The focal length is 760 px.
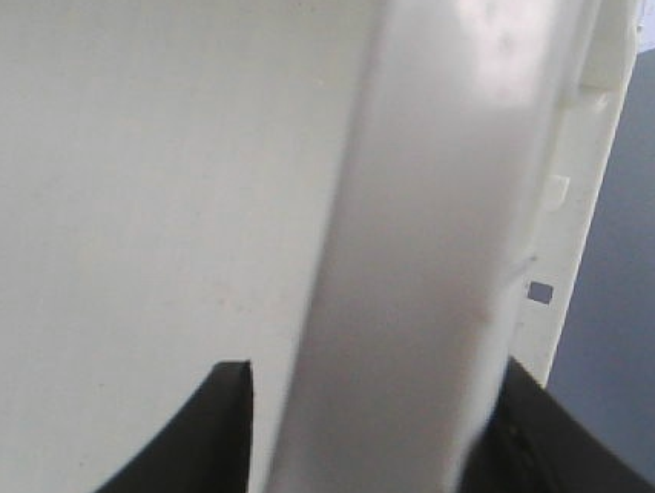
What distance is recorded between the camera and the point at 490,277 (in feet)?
0.255

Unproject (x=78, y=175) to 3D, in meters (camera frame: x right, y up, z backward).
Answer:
(-0.106, 0.030, -0.329)

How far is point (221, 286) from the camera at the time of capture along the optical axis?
303 millimetres

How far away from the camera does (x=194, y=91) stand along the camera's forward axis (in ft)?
1.010

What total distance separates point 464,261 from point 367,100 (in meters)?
0.020

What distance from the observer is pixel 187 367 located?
303 mm

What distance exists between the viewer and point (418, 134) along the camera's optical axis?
3.10 inches

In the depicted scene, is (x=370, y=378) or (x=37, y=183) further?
(x=37, y=183)

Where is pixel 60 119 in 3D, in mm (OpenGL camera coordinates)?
(-115, 55, -333)

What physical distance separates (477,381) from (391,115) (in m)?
0.032

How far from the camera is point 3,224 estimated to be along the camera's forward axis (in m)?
0.343

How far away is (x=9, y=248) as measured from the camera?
34.1cm

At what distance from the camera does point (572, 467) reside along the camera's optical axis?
0.299 feet

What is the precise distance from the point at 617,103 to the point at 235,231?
0.493 feet

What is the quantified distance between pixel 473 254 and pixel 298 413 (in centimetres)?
2.5

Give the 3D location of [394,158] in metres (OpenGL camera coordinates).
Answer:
(0.007, 0.009, -0.078)

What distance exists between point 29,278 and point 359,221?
28.9cm

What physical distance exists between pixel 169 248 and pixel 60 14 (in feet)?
0.372

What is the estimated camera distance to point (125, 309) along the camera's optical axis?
0.320 meters

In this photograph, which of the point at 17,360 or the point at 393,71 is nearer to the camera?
the point at 393,71

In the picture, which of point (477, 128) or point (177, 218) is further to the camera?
point (177, 218)
